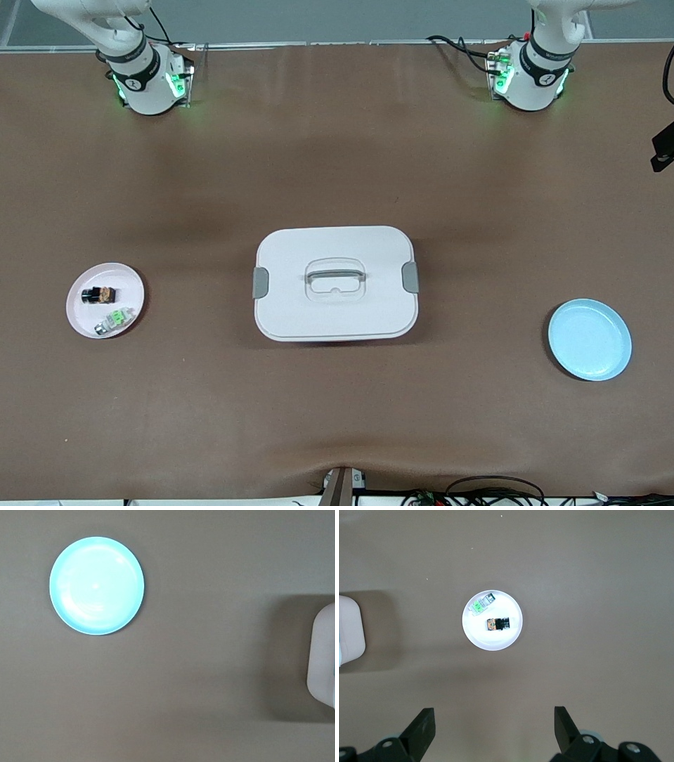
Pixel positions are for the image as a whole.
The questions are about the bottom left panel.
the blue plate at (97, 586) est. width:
0.187 m
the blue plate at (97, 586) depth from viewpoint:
0.606 m
